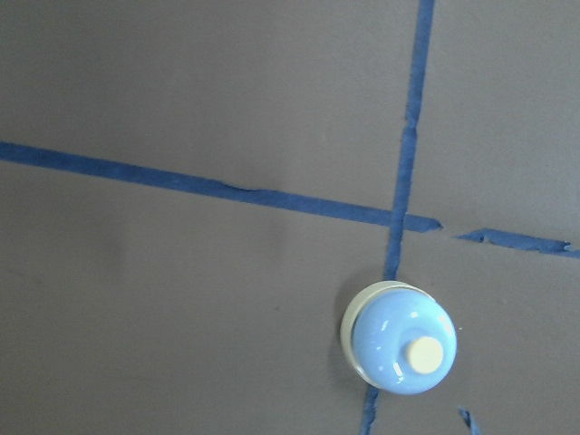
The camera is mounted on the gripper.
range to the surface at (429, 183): 0.27 m.
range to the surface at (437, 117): 0.27 m.
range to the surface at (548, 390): 0.28 m.
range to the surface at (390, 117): 0.26 m.
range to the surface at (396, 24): 0.26 m.
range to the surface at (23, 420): 0.23 m.
